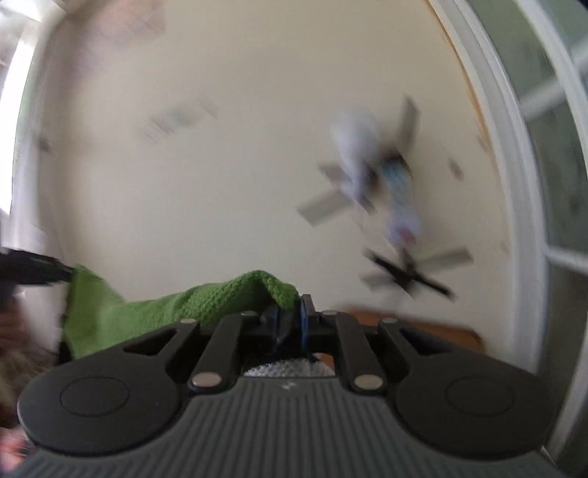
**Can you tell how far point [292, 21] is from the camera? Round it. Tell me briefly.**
Depth: 55 centimetres.

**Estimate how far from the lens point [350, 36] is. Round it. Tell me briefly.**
Estimated at 53 centimetres.

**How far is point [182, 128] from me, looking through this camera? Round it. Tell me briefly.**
62 centimetres from the camera.

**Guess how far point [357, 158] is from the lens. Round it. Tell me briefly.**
54 centimetres from the camera.

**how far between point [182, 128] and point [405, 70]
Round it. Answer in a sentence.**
My estimate is 56 centimetres.

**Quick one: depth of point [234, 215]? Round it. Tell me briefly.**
Looks like 61 centimetres.

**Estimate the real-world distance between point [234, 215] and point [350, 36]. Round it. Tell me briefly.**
Just about 53 centimetres.

